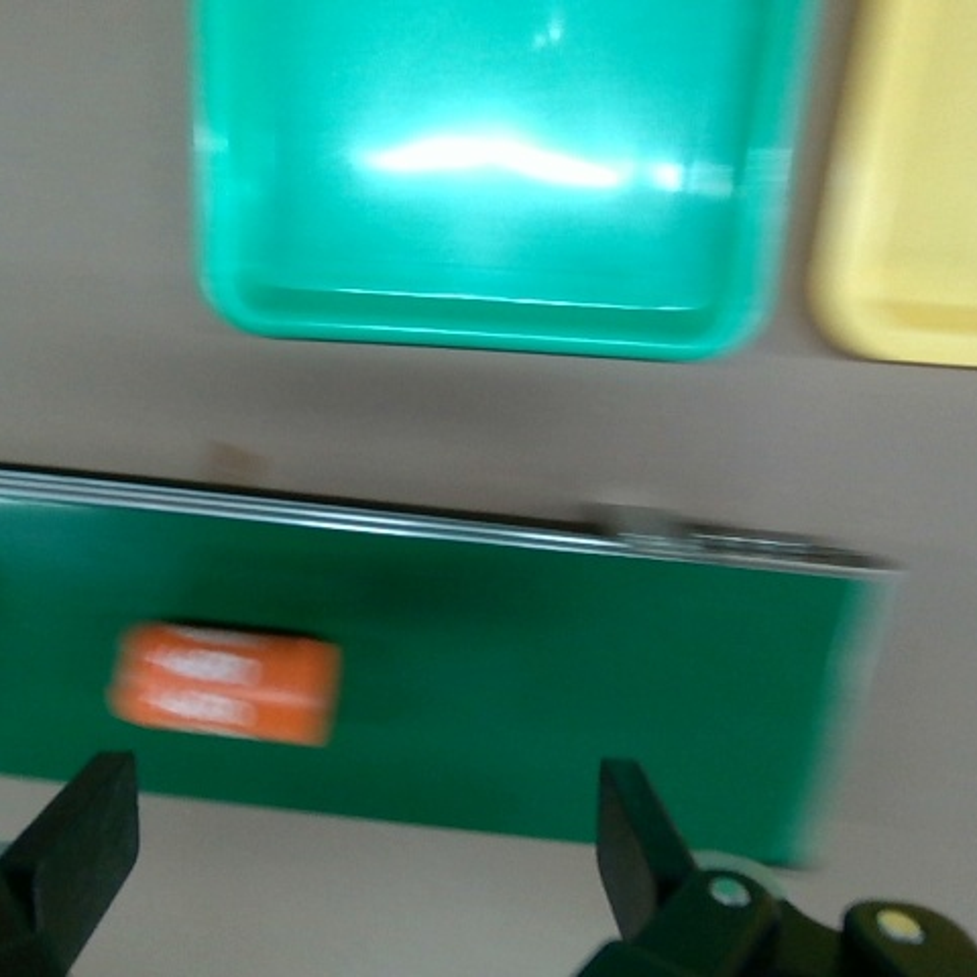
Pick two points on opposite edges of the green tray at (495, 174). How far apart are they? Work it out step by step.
Physical size ≈ 26.5 cm
Edges: (198, 180), (788, 180)
Apparent size = 788 − 198 = 590 px
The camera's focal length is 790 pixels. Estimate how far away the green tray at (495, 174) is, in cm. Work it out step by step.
Depth = focal length × physical size / apparent size = 790 × 26.5 / 590 = 35.5 cm
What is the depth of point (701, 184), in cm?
35.5
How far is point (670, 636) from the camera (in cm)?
34.7
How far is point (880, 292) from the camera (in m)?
0.365
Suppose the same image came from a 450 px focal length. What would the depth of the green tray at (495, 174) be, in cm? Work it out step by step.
Depth = focal length × physical size / apparent size = 450 × 26.5 / 590 = 20.2 cm
